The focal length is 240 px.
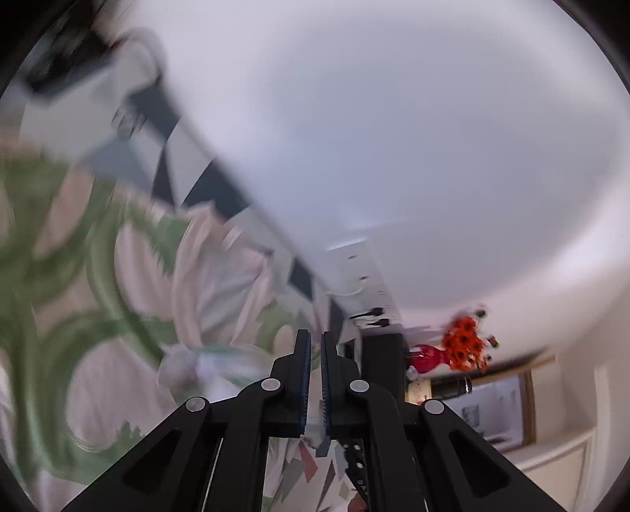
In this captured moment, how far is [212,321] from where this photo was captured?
0.951ft

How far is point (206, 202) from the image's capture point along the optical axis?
321 mm

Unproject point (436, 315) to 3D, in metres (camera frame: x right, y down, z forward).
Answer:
(0.407, 0.136, 0.727)

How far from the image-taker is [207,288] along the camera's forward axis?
295 millimetres

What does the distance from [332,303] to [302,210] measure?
287 millimetres

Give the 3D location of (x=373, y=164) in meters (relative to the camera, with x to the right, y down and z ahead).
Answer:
(0.098, -0.181, 0.364)

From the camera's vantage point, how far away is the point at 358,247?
52.2 centimetres

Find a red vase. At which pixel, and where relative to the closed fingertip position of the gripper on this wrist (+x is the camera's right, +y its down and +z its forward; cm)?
(427,358), offset (38.4, 25.2, 59.7)

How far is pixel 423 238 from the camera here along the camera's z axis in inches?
18.96

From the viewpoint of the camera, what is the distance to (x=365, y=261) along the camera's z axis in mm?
556

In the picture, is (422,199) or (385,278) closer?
(422,199)

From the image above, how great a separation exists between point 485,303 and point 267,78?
0.851 metres

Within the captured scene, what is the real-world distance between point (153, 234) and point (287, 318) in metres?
0.282

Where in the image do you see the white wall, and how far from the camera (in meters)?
(394, 138), 0.320 meters

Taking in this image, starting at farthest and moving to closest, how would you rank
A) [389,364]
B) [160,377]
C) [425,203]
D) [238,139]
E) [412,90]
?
[389,364] > [425,203] > [238,139] > [412,90] > [160,377]

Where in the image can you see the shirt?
(99, 315)

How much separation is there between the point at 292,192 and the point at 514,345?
1446 millimetres

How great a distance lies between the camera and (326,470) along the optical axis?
42.6cm

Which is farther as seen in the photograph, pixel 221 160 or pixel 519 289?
pixel 519 289

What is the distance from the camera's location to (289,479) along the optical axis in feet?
1.048
